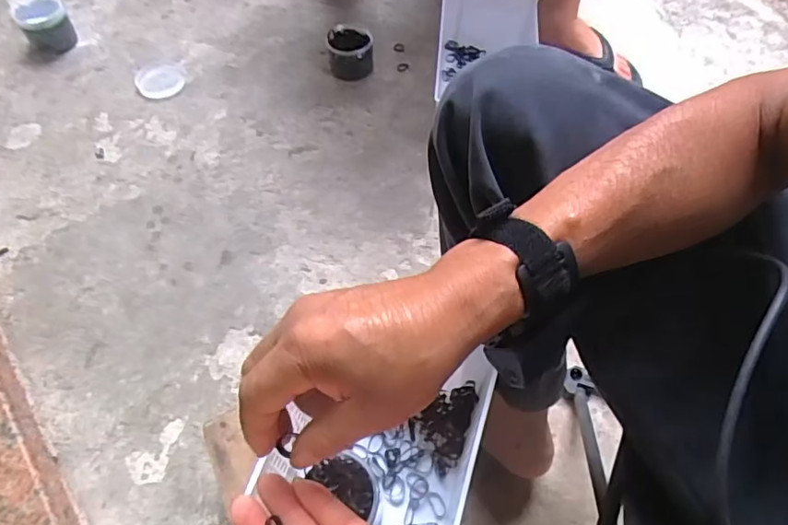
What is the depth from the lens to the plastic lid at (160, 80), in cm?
100.5
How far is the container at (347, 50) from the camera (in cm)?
101.7
